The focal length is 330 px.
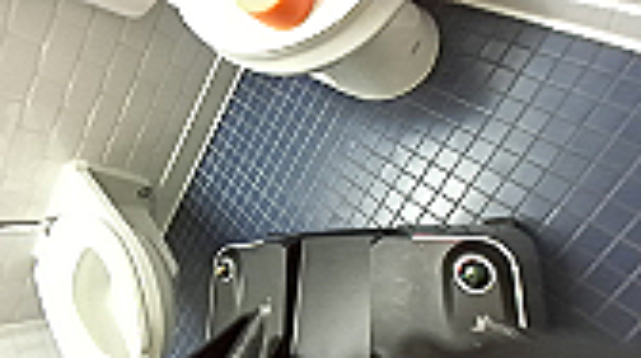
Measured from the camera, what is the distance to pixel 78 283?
925 millimetres

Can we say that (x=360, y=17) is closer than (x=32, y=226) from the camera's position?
Yes

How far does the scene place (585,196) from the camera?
653 millimetres

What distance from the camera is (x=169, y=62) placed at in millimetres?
1057

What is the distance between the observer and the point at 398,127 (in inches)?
34.65

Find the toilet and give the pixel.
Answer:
(372, 47)

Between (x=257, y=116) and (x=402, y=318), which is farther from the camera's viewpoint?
(x=257, y=116)

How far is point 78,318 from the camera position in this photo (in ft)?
2.934

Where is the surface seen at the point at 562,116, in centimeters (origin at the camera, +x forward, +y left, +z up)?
(68.5, -52.1, 13.7)

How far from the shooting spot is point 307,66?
570mm

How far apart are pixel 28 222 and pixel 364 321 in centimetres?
104.7

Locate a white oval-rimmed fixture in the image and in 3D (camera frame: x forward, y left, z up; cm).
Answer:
[97,276], at (95.8, 62.0, -27.3)

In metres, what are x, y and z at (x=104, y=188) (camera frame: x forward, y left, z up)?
(1.089, 0.678, -0.021)

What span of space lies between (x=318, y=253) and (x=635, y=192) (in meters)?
0.610

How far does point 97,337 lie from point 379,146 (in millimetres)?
917

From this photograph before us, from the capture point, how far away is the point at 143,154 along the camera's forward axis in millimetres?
1160

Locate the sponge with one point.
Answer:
(280, 9)

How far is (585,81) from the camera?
668mm

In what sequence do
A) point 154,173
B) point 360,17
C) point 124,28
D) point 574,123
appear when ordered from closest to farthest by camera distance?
point 360,17 → point 574,123 → point 124,28 → point 154,173

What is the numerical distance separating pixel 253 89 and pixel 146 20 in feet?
1.267
